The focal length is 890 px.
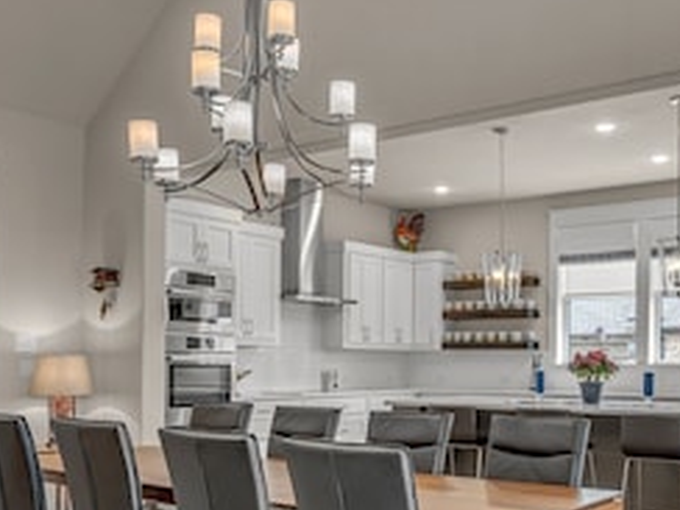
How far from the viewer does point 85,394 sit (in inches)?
243

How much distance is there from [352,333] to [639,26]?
454 centimetres

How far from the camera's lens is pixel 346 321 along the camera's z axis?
8385mm

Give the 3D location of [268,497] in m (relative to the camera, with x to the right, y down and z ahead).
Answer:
(-0.23, 0.79, 2.84)

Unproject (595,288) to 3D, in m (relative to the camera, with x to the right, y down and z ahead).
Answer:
(2.47, 0.33, 8.44)

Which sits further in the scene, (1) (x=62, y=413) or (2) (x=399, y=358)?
(2) (x=399, y=358)

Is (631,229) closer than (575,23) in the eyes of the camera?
No

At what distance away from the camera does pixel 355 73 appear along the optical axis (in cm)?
560

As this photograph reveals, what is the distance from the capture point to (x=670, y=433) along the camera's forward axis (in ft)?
16.9

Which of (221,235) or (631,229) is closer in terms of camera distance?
(221,235)

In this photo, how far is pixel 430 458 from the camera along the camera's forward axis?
3.83m

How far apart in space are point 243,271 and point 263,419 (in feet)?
3.97

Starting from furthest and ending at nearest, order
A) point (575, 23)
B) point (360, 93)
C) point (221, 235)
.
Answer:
point (221, 235), point (360, 93), point (575, 23)

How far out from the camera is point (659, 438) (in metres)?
5.17

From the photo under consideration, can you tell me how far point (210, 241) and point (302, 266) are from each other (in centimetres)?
124

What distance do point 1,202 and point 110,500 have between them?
360 centimetres

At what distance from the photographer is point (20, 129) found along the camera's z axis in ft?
21.3

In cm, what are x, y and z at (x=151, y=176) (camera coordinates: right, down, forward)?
(-75, -30, 376)

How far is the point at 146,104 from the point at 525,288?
418 cm

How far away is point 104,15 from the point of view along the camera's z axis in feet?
20.1

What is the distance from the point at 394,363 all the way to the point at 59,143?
14.3ft

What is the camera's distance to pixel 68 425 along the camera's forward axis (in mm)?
3349

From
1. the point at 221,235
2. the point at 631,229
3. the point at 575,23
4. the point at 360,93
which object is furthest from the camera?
the point at 631,229
